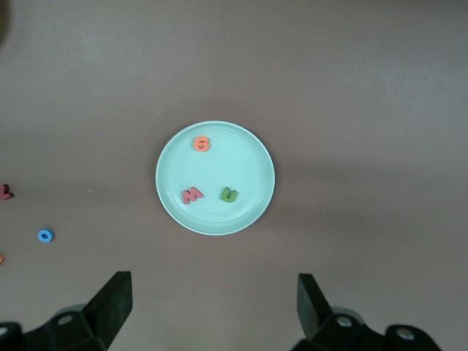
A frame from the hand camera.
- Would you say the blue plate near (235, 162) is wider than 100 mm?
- Yes
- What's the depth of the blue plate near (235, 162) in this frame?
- Its depth is about 48.3 cm.
